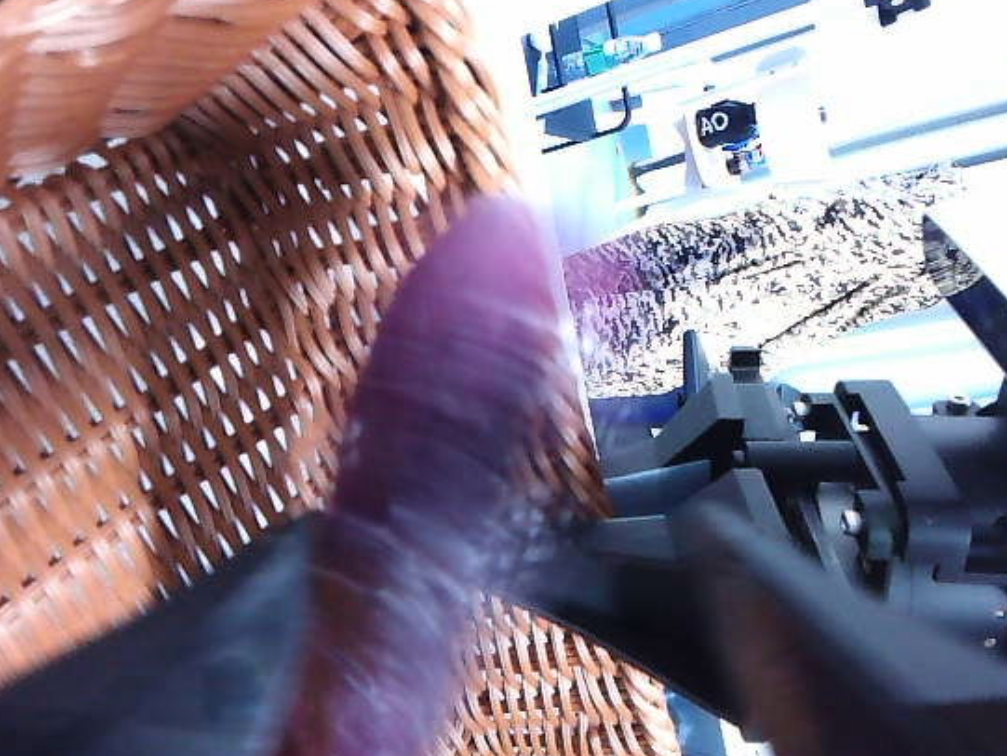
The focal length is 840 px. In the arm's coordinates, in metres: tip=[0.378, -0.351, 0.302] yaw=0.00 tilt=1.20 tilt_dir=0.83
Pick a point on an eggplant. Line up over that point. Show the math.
Eggplant: at (436, 477)
Spot straight below the gripper: (5, 601)
Error right in the picture ≈ 0.001 m
Error up in the picture ≈ 0.011 m
Picture right, in the arm's axes = (cos(yaw), sin(yaw)) = (cos(0.00), sin(0.00)) = (1.000, 0.000)
Picture up, in the arm's axes = (-sin(yaw), cos(yaw)) = (0.000, 1.000)
Move = error right * picture right + error up * picture up = 0.001 * (1.000, 0.000) + 0.011 * (0.000, 1.000) = (0.001, 0.011) m
New position = tip + move = (0.378, -0.351) + (0.001, 0.011) = (0.379, -0.340) m
Distance to move = sqrt(0.001^2 + 0.011^2) = 0.011 m
Lined up before the move (within 0.02 m)? 0.011 < 0.02, so yes
